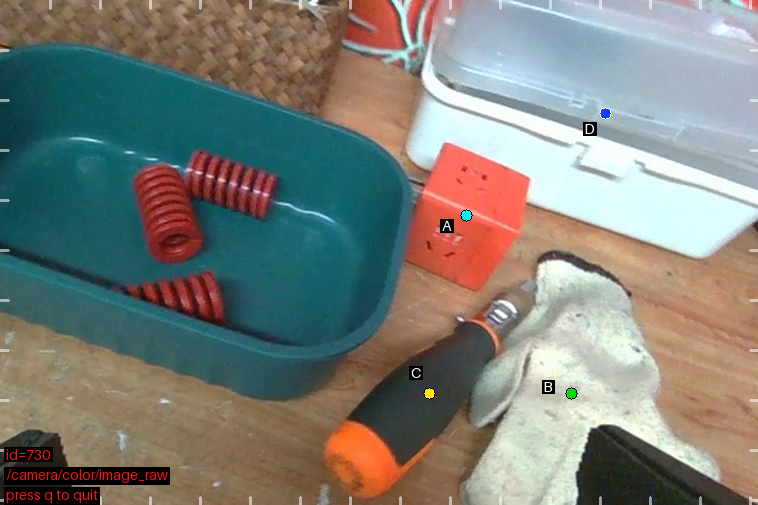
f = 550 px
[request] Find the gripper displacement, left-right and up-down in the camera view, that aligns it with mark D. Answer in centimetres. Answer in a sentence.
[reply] Relative to where the gripper currently aims, mark D lies 18.1 centimetres right and 0.0 centimetres up.
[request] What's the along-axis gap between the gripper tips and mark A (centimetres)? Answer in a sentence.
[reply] The forward offset of mark A from the gripper's fingertips along the approach axis is 22.2 centimetres.
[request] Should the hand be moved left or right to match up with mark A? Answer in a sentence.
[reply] To grasp mark A, the jaws have to slide right.
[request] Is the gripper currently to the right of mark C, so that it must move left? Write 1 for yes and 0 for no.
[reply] 0
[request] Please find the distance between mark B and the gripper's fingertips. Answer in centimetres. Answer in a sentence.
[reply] The separation between the fingertips and mark B measures 21.7 centimetres.
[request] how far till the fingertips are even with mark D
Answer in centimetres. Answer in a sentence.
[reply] Moving straight along its axis, the tool tip reaches the level of mark D after 29.4 centimetres.
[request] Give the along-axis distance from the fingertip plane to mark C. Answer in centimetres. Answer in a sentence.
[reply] Measured along the approach axis, the fingertips are short of mark C by 12.9 centimetres.
